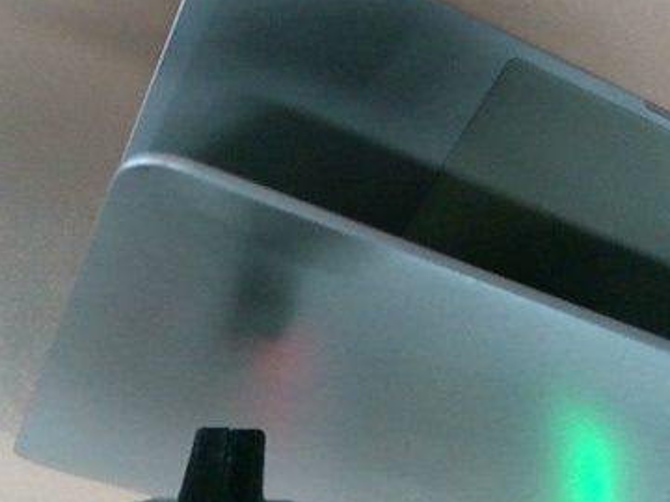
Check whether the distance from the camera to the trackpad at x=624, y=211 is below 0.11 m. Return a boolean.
False

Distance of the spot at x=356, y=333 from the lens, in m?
0.197

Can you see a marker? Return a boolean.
False

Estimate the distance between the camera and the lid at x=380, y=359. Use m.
0.204

